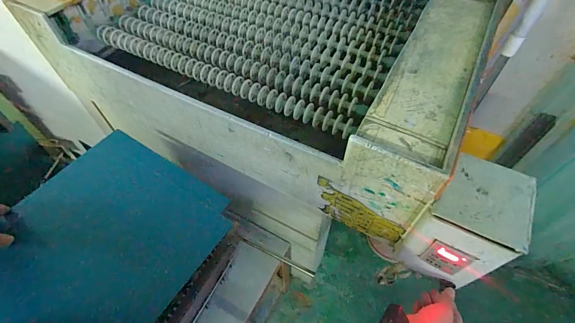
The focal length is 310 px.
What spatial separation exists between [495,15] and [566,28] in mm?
223

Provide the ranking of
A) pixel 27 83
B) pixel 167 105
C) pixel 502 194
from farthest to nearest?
pixel 27 83 → pixel 167 105 → pixel 502 194

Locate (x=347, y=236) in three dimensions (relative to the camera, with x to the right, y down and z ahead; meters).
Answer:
(0.297, 0.371, 1.537)

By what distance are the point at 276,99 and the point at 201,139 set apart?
20.4 cm

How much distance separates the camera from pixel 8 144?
148.2 centimetres

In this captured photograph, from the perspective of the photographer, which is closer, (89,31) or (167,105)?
(167,105)

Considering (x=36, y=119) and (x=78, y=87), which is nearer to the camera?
(x=78, y=87)

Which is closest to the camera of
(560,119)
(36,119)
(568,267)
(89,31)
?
(89,31)

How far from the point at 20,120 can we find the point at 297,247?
1.582 meters

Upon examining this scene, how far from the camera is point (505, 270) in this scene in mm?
1514

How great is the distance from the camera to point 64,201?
64.2 centimetres

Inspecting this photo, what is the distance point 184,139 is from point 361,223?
1.483 ft

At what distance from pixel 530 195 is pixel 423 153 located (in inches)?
6.77

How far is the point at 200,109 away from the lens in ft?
1.961

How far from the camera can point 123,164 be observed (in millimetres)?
699

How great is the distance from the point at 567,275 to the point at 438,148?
1.376 m

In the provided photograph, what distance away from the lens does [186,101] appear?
60.4 cm

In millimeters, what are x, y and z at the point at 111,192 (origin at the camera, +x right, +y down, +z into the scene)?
(-380, 67, 667)

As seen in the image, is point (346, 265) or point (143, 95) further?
point (346, 265)

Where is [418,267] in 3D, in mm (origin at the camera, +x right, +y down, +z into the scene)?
(252, 204, 595)

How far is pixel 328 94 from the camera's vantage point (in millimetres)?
610

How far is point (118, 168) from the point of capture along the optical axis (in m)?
0.693

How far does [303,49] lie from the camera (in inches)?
27.52
